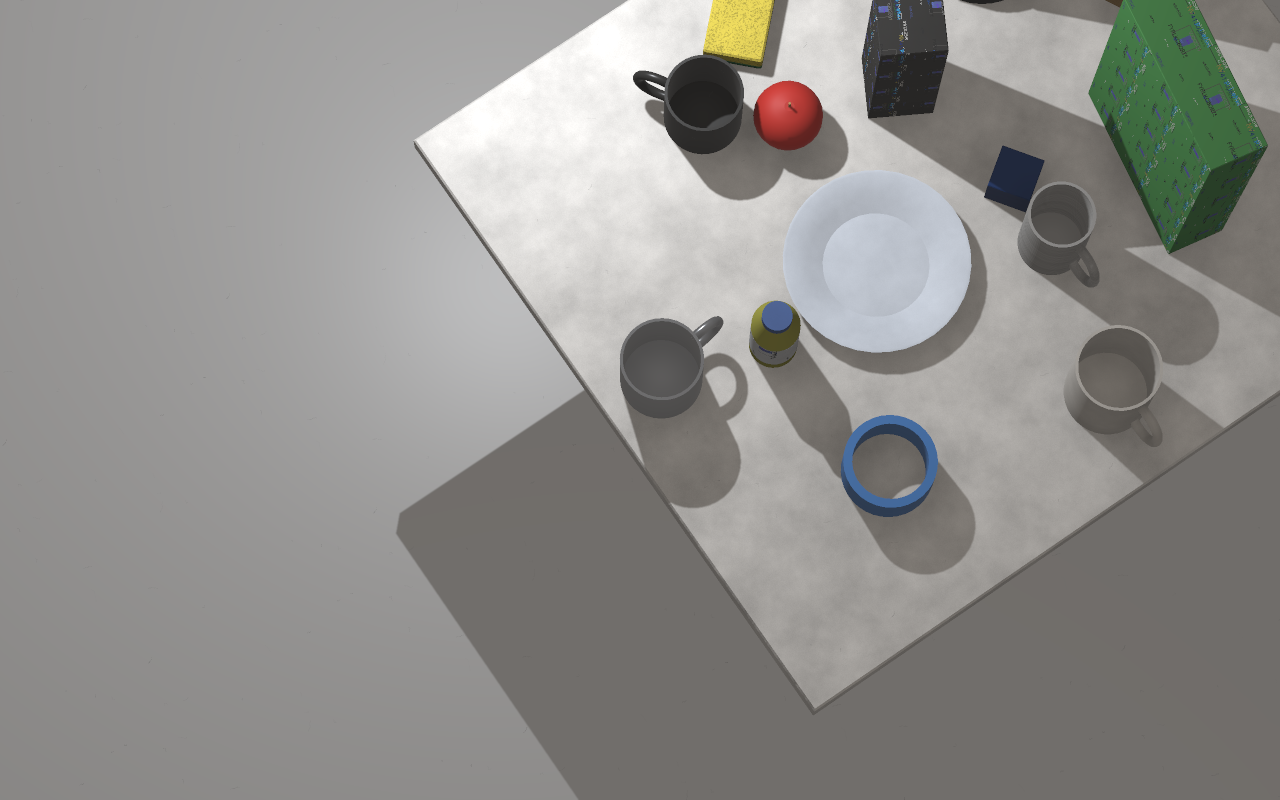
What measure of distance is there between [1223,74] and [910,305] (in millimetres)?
437

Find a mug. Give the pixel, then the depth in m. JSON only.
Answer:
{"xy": [1059, 232], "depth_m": 4.118}

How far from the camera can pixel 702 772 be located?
4.606 m

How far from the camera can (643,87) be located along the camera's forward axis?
412.1 centimetres

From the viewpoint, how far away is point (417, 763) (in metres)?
4.607

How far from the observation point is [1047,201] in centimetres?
407.9

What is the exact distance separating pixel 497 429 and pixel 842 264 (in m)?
0.711

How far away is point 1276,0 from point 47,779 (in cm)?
169.9

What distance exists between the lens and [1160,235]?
411.4cm

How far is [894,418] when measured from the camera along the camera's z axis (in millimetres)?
4029

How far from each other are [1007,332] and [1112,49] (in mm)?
313

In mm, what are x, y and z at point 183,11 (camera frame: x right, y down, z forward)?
(-539, -459, 4804)

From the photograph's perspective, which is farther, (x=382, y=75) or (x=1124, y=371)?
(x=382, y=75)

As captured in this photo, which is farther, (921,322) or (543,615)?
(543,615)

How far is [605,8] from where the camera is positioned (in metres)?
4.806

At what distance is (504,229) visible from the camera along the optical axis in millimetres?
4121

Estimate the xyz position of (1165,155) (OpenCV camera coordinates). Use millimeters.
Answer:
(511, -238, 3957)
